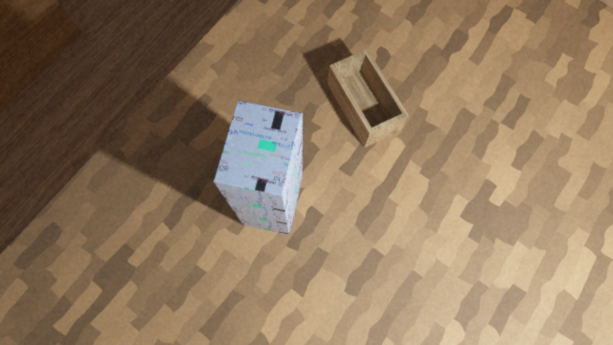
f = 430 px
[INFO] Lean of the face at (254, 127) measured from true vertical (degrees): 90
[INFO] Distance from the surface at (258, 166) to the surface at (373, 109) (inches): 13
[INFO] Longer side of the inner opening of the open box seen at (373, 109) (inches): 5
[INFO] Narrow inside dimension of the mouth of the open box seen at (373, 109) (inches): 2
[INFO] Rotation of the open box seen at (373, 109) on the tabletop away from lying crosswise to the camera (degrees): 63
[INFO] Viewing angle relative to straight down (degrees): 18
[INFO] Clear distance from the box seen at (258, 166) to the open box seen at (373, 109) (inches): 5
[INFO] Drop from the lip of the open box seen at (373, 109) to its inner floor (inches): 2
